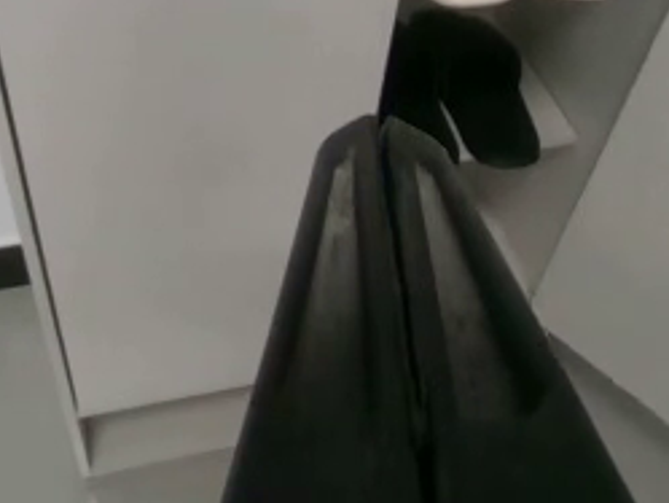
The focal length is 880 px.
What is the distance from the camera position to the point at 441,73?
90.4 centimetres

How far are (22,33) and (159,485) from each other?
0.656m

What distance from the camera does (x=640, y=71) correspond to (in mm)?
750

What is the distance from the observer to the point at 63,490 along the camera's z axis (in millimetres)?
1012

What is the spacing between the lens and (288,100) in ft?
2.061

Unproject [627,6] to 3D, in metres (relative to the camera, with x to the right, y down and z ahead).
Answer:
(0.264, -0.222, 0.783)

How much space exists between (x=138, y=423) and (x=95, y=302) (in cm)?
32.4

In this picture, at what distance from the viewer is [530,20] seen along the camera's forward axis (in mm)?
950

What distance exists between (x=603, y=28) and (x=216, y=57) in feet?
1.408

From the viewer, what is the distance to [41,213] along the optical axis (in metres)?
0.639

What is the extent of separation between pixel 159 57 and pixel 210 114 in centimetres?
6.7

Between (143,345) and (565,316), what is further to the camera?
(565,316)

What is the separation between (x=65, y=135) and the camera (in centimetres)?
58.8

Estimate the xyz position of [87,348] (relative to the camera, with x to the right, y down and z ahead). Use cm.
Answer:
(-22.4, 8.6, 79.2)

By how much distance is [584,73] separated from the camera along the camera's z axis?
873 millimetres

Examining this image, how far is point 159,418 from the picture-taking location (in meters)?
1.033

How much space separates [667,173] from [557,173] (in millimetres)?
174

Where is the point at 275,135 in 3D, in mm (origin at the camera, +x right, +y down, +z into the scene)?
(-45, -88, 654)

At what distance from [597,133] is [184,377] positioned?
0.477 meters
